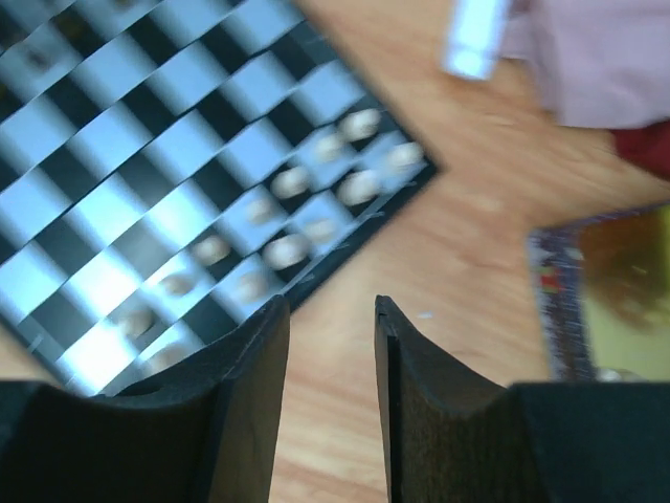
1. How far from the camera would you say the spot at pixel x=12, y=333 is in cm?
27.5cm
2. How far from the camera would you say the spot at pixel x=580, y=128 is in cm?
34.7cm
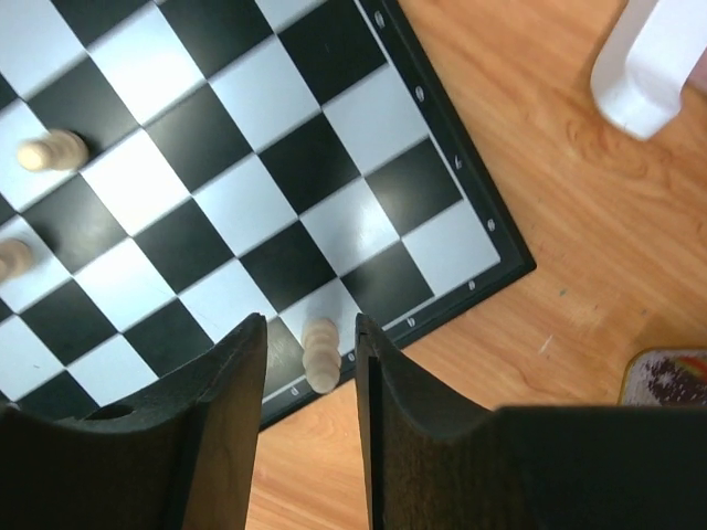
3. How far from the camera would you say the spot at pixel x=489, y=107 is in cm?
21.0cm
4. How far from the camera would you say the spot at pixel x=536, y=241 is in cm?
23.0cm
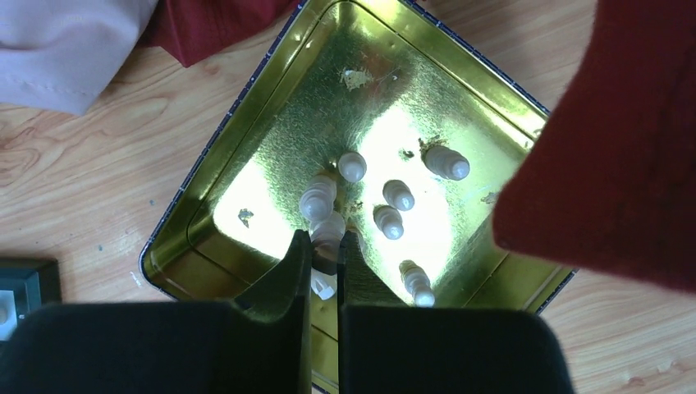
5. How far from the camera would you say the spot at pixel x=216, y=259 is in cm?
20.7cm
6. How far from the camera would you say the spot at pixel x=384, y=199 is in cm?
20.9cm
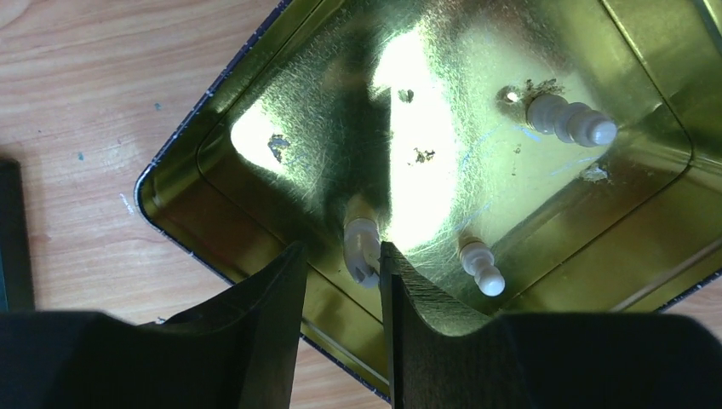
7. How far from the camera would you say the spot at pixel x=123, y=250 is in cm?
18.6cm
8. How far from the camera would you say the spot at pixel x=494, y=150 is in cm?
16.6cm
